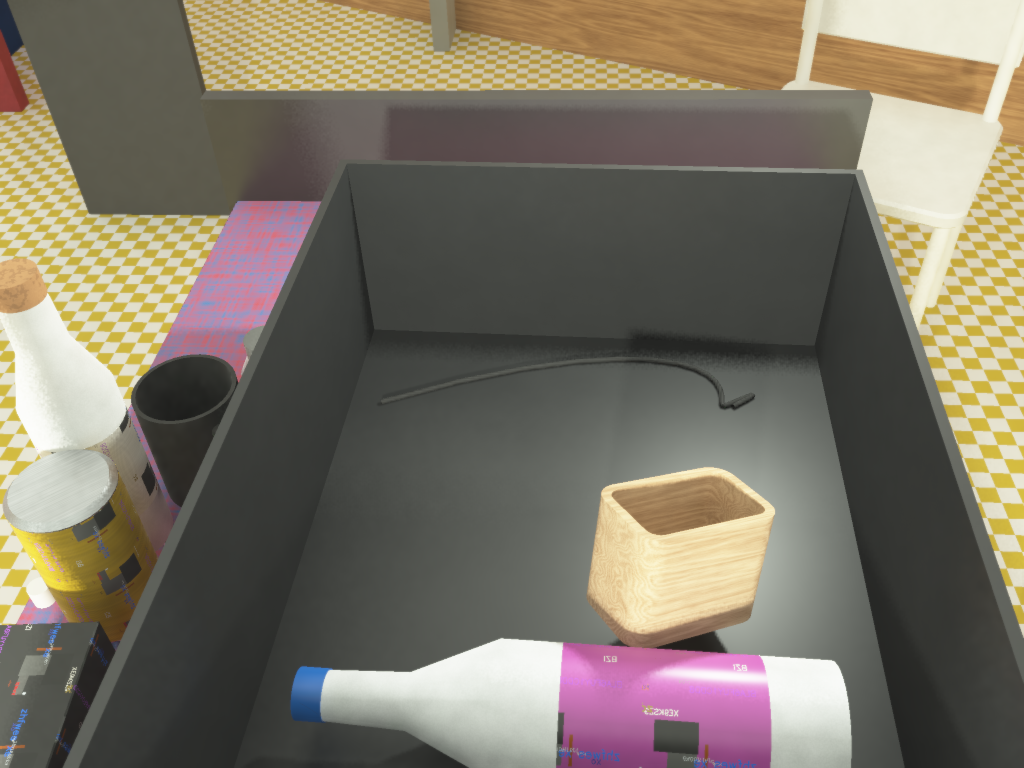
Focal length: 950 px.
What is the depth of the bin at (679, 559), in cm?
57.5
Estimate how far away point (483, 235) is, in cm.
77.9
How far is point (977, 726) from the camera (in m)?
0.447
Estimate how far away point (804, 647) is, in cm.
60.5
